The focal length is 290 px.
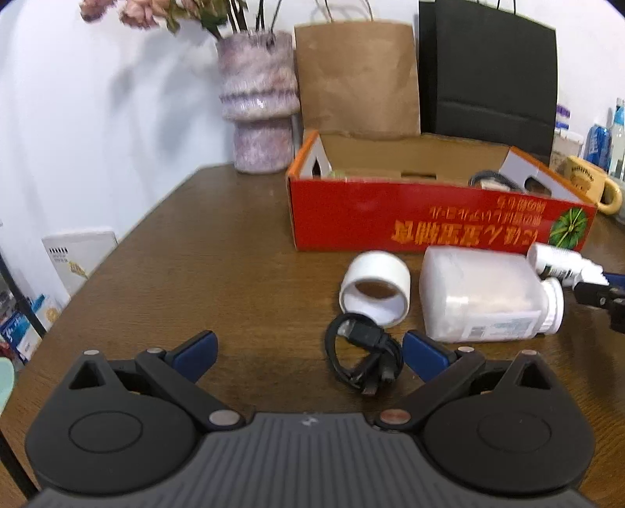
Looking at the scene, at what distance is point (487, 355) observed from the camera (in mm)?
159

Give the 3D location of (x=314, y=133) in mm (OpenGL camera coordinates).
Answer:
(5, 179, -384)

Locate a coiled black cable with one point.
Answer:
(363, 360)

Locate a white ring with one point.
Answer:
(375, 291)

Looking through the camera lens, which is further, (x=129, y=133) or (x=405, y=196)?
(x=129, y=133)

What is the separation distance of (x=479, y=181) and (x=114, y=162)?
767 mm

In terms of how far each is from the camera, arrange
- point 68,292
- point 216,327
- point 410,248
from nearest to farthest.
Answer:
point 216,327, point 410,248, point 68,292

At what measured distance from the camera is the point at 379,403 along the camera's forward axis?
0.472 feet

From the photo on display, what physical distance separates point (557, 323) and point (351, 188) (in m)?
0.19

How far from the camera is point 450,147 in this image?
396 mm

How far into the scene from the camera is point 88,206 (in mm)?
651

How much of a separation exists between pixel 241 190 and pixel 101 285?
24.4cm

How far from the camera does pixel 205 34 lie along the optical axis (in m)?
0.42

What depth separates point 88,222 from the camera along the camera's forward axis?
683 mm

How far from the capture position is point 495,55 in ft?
1.03

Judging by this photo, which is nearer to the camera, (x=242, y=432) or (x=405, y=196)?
(x=242, y=432)

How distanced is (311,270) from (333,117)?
1.083ft

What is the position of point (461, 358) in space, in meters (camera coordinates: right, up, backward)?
(0.052, -0.034, -0.087)

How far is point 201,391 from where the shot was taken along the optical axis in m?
0.07
